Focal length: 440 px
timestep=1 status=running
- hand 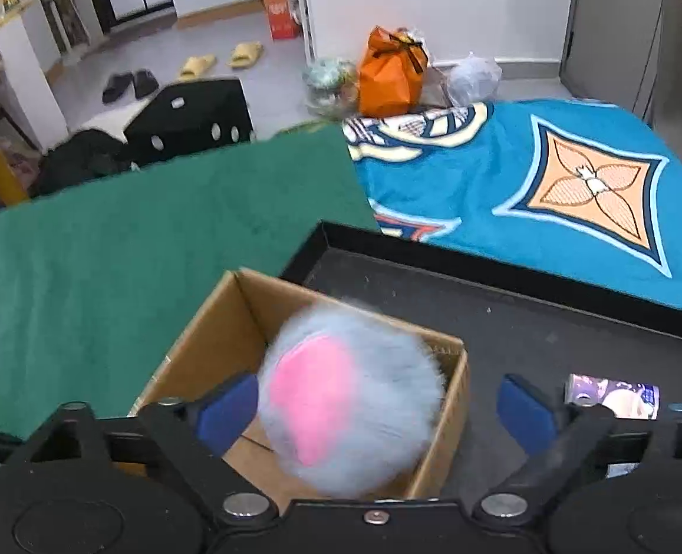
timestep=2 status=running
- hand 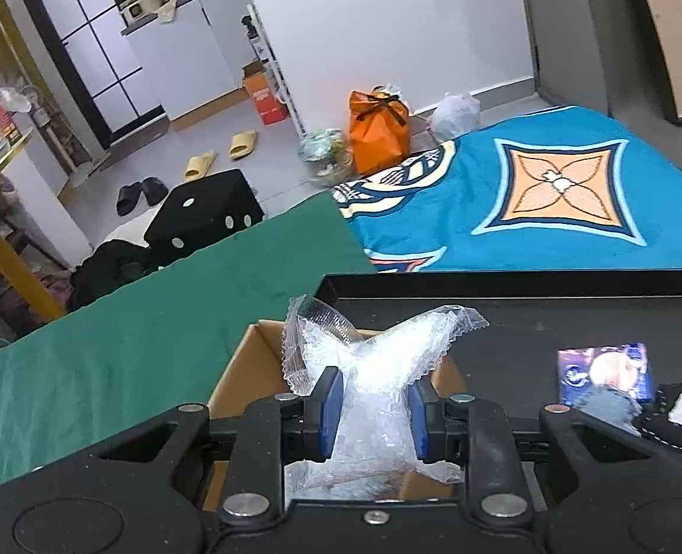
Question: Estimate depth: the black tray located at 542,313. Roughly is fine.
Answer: ~36 cm

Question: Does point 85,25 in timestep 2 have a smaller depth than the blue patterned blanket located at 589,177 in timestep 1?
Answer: no

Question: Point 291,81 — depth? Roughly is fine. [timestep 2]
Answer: ~138 cm

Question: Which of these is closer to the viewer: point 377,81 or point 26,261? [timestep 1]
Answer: point 26,261

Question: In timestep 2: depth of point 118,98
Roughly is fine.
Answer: ~271 cm

